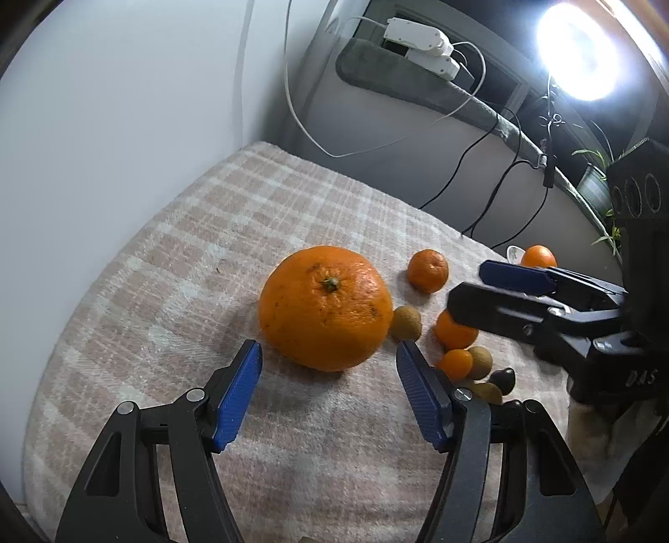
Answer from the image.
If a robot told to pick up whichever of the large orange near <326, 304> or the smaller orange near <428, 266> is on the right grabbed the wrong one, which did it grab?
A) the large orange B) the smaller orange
A
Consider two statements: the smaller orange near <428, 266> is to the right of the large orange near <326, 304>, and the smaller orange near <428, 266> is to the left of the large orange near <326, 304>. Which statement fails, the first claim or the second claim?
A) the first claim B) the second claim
B
